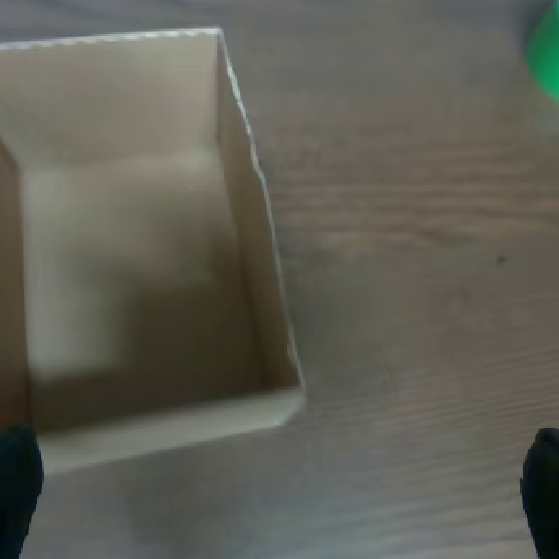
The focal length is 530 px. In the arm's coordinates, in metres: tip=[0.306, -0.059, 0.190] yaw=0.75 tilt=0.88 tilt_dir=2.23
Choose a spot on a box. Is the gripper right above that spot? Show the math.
Box: at (18, 260)
Where the gripper would land: (234, 485)
Gap right in the image ≈ -0.130 m
Gap up in the image ≈ 0.119 m
Image right, in the arm's axes = (cos(yaw), sin(yaw)) = (cos(0.75), sin(0.75)) = (0.732, 0.682)
Image up, in the arm's axes = (-sin(yaw), cos(yaw)) = (-0.682, 0.732)
Move = gap right · image right + gap up · image up = -0.130 · (0.732, 0.682) + 0.119 · (-0.682, 0.732) = (-0.176, -0.002) m
New position = tip + move = (0.306, -0.059) + (-0.176, -0.002) = (0.130, -0.061) m
Distance to move = √((-0.176)² + (-0.002)²) = 0.176 m
Lined up (within 0.02 m)? 0.176 ≥ 0.02, so no
